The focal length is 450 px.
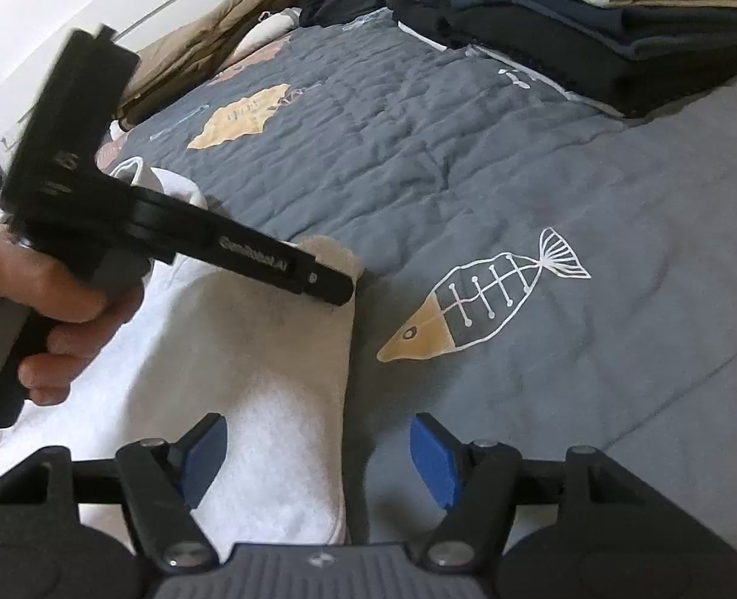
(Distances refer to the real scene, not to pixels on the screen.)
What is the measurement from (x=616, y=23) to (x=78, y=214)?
0.362 m

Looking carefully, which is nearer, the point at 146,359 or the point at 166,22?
the point at 146,359

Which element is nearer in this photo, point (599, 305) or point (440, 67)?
point (599, 305)

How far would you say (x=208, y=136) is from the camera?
0.742m

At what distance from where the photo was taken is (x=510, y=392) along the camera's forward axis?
21.2cm

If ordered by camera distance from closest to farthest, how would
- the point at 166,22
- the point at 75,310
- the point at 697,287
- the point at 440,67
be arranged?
the point at 75,310, the point at 697,287, the point at 440,67, the point at 166,22

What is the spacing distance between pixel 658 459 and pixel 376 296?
7.82 inches

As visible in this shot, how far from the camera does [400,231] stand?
0.335 meters

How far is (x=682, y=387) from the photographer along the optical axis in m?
0.172

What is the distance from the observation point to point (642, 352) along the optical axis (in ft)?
0.635

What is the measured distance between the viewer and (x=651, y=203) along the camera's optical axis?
252 mm

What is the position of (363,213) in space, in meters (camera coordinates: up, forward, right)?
(0.071, 0.369, -0.003)

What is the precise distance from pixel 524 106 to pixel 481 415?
1.030 feet

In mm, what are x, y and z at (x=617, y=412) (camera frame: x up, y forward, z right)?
(-50, 181, 116)

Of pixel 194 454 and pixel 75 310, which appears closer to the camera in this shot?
pixel 194 454

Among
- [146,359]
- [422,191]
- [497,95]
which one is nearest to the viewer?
[146,359]

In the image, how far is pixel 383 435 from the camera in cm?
22.6

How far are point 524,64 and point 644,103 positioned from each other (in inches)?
6.55

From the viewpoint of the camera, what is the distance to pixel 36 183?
13.1 cm

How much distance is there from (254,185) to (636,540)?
49.9cm

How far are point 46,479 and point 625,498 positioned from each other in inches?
4.38

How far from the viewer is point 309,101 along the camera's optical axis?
631mm

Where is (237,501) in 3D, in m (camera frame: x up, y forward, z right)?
(-0.093, 0.186, -0.058)
